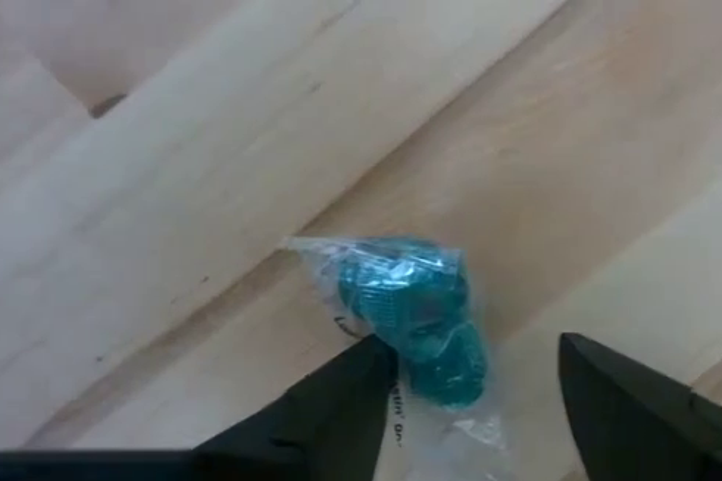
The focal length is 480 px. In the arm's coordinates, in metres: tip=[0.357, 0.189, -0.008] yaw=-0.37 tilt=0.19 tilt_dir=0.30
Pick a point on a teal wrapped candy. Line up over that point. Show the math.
Teal wrapped candy: pixel (415, 318)
Spot straight below the gripper: (474, 352)
Gap right in the image ≈ -0.015 m
Gap up in the image ≈ 0.014 m
Image right, in the arm's axes = (cos(yaw), sin(yaw)) = (cos(-0.37), sin(-0.37)) = (0.932, -0.362)
Image up, in the arm's axes = (-sin(yaw), cos(yaw)) = (0.362, 0.932)
Move = gap right × image right + gap up × image up = -0.015 × (0.932, -0.362) + 0.014 × (0.362, 0.932) = (-0.009, 0.018) m
Target = tip + move = (0.357, 0.189) + (-0.009, 0.018) = (0.348, 0.207) m
Length of the move = √((-0.009)² + 0.018²) = 0.02012 m
Lined up already (within 0.02 m)? 0.02012 ≥ 0.02, so no
